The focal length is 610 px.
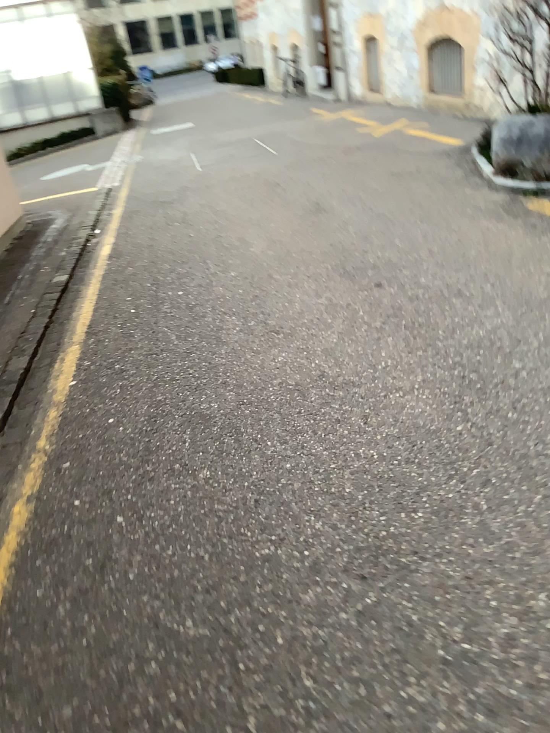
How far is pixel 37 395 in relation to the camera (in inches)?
123

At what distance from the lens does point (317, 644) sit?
4.98ft

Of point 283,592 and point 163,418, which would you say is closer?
point 283,592

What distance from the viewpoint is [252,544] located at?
73.9 inches

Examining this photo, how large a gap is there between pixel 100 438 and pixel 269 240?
103 inches

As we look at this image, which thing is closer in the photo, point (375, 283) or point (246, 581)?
point (246, 581)

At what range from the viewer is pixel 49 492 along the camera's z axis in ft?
7.62

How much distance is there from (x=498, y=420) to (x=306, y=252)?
247cm

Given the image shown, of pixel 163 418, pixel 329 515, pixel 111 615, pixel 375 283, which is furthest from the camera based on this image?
pixel 375 283

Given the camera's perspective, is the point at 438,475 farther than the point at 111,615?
Yes

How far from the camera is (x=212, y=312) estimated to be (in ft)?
12.2

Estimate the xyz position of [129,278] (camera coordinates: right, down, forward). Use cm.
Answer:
(-111, -62, 465)

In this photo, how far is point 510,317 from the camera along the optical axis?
290 cm

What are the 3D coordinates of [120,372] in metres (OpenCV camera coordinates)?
(-0.81, 0.07, 3.19)

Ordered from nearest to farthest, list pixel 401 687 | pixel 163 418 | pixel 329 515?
1. pixel 401 687
2. pixel 329 515
3. pixel 163 418

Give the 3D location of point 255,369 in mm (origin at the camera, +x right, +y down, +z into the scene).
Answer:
(-90, 52, 2928)

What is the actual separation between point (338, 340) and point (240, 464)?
102 cm

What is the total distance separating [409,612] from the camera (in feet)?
5.09

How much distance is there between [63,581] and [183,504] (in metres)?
0.45

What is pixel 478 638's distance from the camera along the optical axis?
1.45 m

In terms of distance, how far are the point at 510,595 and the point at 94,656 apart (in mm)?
1099

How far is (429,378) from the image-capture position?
2.56 m

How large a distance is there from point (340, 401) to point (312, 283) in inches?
57.3
